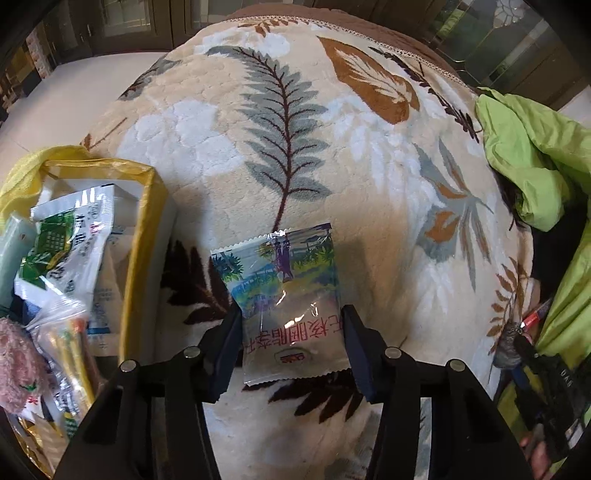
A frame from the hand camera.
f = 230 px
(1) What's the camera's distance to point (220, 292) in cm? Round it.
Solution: 13 cm from the camera.
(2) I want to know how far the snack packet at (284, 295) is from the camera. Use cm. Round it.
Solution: About 11 cm.
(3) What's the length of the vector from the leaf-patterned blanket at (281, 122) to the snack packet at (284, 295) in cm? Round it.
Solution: I get 13 cm.
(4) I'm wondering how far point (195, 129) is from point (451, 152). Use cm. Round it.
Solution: Somewhere around 27 cm.
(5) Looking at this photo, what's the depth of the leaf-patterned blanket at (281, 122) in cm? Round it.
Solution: I'd estimate 16 cm.
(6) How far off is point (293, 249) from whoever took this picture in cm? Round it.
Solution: Depth: 11 cm.
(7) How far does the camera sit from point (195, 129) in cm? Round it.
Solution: 14 cm or so.
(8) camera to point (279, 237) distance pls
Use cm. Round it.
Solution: Around 11 cm.
